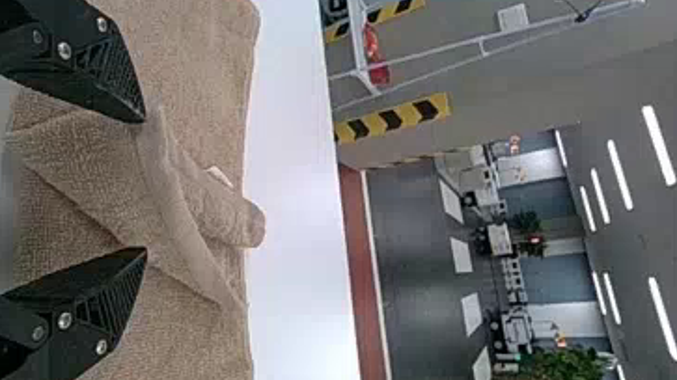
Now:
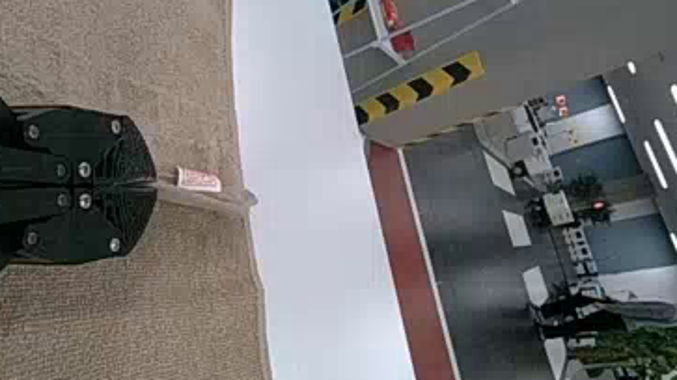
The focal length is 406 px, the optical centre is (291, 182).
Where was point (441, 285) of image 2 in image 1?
[387, 306]
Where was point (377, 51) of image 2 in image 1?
[355, 79]
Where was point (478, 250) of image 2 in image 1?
[424, 274]
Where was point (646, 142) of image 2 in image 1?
[582, 188]
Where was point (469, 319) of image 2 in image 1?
[409, 339]
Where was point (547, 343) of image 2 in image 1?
[475, 366]
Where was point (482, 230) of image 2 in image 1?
[429, 254]
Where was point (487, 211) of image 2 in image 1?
[437, 237]
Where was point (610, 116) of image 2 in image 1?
[555, 159]
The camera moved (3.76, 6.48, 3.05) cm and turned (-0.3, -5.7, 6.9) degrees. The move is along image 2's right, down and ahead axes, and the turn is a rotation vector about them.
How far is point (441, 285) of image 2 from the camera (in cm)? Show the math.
Match in image 1: (387, 306)
Lens distortion: small
Corrected for the turn = (387, 306) rotated by (0.3, 5.7, -6.9) degrees = (445, 292)
Parallax in y = 292 - 285 = 7 px, too small to triangulate
Depth by eye ≈ 310.5 cm
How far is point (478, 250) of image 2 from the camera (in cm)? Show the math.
Match in image 1: (424, 274)
Lens distortion: small
Corrected for the turn = (424, 274) rotated by (0.3, 5.7, -6.9) degrees = (481, 256)
Parallax in y = 256 - 250 = 6 px, too small to triangulate
Depth by eye ≈ 427.9 cm
